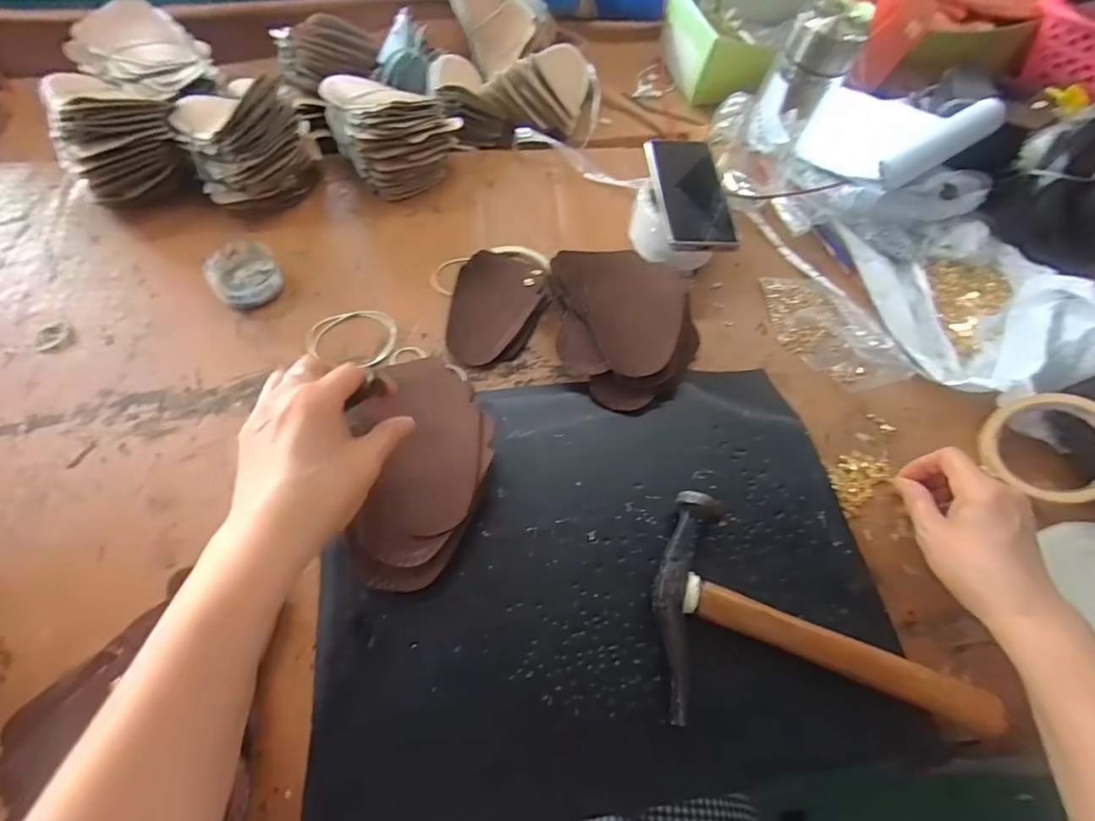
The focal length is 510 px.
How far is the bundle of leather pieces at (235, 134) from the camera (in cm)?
55.3
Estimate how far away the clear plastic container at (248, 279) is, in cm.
51.0
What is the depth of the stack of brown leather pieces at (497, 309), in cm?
51.3
